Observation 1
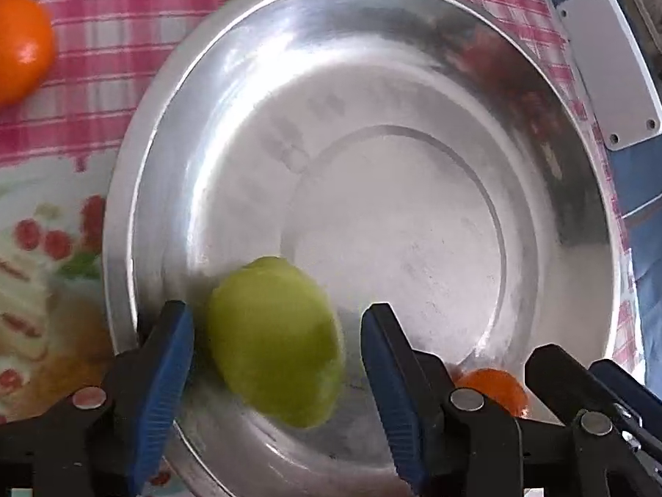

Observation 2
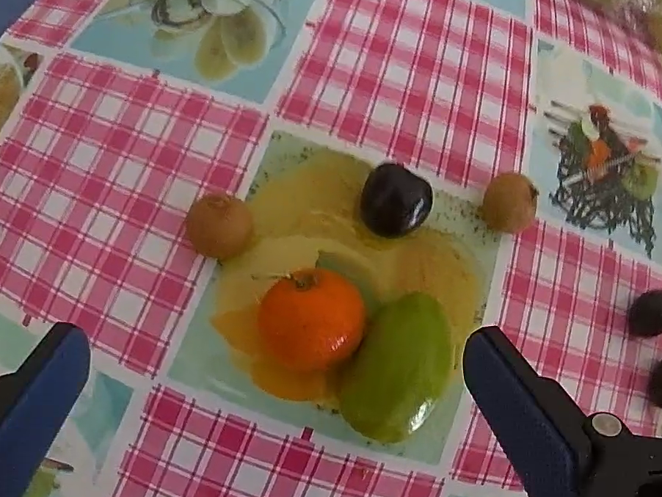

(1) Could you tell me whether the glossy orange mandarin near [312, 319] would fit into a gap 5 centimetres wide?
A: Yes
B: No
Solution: A
